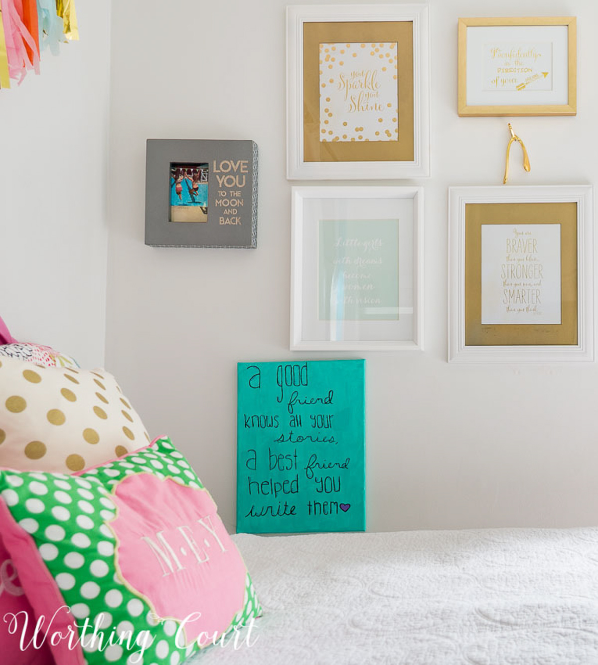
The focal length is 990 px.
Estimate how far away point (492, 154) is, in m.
2.48
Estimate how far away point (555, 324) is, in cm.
245.9
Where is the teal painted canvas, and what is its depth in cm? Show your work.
Location: (300, 446)
Edges: (298, 531), (304, 361)
Size in pixels = sqrt((304 - 298)**2 + (531 - 361)**2) = 170 px
Actual size ~ 42.3 cm
Distance from the camera = focal length * actual size / size in pixels = 990 * 42.3 / 170 = 246.3 cm
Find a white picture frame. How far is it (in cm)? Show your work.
Location: (522, 274)
Edges: (519, 363), (523, 186)
Size in pixels = sqrt((523 - 519)**2 + (363 - 186)**2) = 177 px
Actual size ~ 43.9 cm
Distance from the camera = focal length * actual size / size in pixels = 990 * 43.9 / 177 = 245.5 cm
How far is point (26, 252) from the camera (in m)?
2.12
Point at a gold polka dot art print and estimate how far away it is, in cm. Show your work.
Location: (358, 92)
Edges: (358, 43), (358, 140)
Size in pixels = 140 - 43 = 97 px
Actual size ~ 24.3 cm
Distance from the camera = focal length * actual size / size in pixels = 990 * 24.3 / 97 = 248.0 cm
